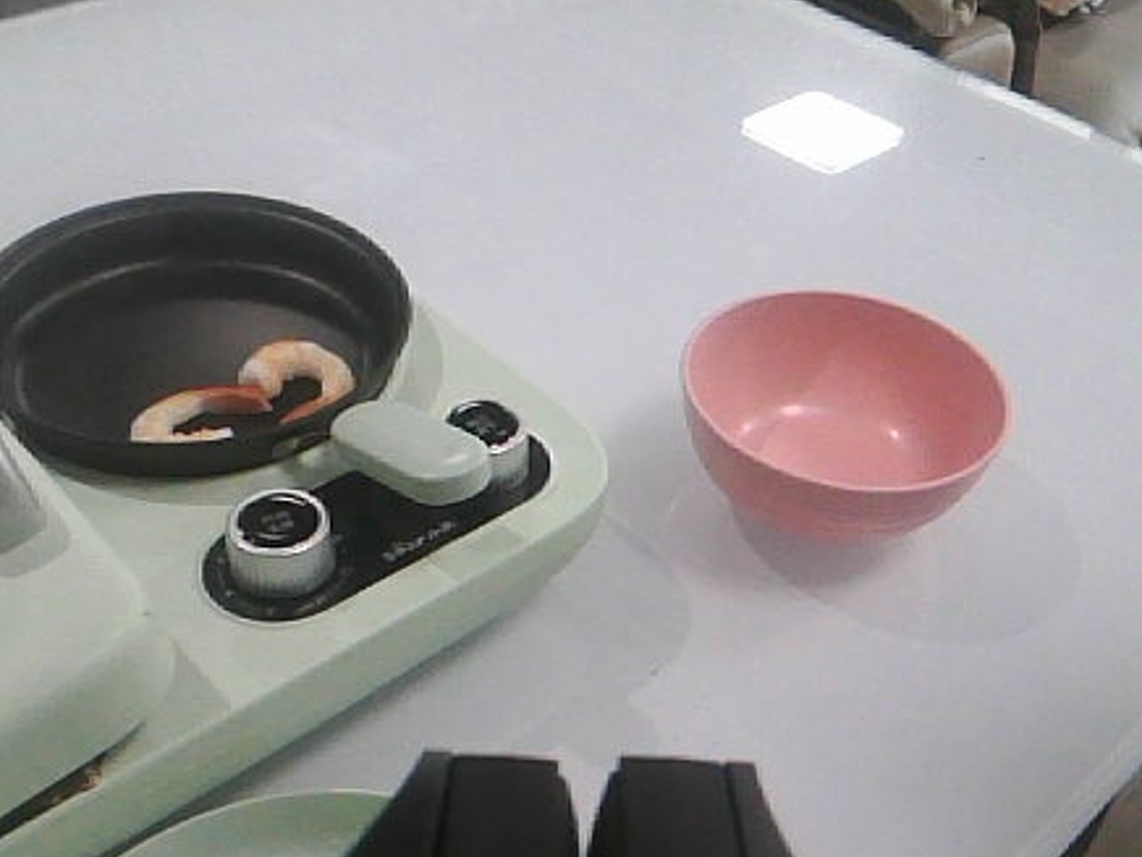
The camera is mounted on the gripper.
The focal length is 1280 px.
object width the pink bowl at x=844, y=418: 133 mm.
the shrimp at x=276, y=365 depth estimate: 494 mm.
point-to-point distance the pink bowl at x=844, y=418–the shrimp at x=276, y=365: 251 mm.
